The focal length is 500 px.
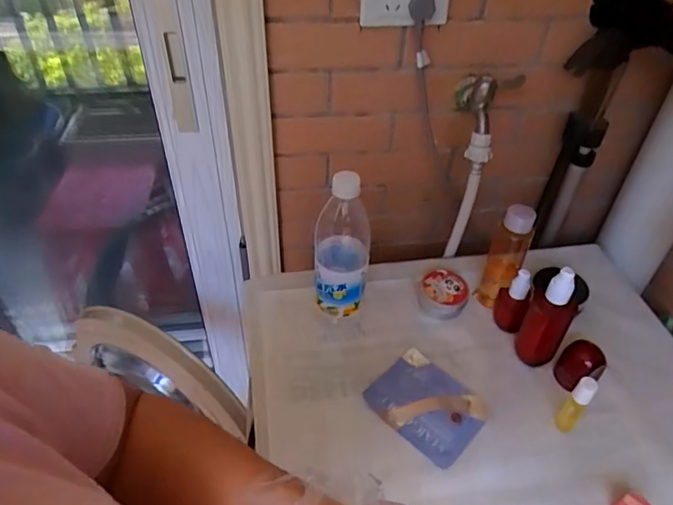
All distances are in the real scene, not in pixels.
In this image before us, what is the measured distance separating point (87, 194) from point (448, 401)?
127.6 centimetres

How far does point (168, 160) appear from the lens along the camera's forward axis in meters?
0.91

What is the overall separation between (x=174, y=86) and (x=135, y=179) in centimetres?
74.6

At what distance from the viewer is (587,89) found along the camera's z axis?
796 mm

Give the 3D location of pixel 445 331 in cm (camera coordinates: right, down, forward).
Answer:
(15.2, 11.0, 70.1)

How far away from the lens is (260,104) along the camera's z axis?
31.17 inches

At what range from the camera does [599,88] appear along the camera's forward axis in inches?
30.69

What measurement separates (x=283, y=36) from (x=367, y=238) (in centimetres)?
30.0

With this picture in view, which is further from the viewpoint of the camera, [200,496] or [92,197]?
[92,197]

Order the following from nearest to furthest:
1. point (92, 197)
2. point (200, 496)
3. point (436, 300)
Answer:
1. point (200, 496)
2. point (436, 300)
3. point (92, 197)

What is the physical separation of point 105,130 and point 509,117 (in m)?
2.19

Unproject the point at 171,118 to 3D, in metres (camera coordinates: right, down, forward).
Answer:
(-0.273, -0.222, 0.830)

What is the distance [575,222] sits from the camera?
0.98m

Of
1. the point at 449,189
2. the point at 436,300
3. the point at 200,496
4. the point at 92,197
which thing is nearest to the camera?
the point at 200,496

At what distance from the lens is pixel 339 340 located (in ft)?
2.23

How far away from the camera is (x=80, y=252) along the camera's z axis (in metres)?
1.50

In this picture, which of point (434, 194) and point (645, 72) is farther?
point (434, 194)

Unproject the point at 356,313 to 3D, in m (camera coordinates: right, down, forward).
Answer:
(0.028, 0.086, 0.709)

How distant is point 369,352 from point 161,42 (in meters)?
0.54

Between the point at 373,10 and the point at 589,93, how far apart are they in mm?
378

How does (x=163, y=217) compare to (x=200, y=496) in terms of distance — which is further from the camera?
(x=163, y=217)

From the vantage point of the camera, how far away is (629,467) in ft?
1.83

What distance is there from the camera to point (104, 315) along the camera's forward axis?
2.987 ft
